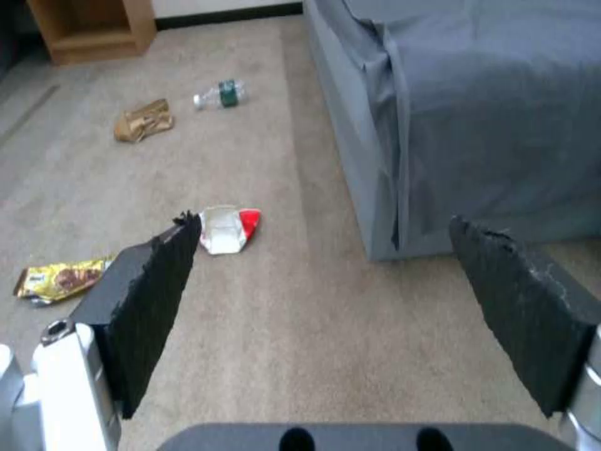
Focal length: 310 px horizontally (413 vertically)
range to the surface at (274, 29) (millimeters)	1568
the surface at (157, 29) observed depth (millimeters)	1666
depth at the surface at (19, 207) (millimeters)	787
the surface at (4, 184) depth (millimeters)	854
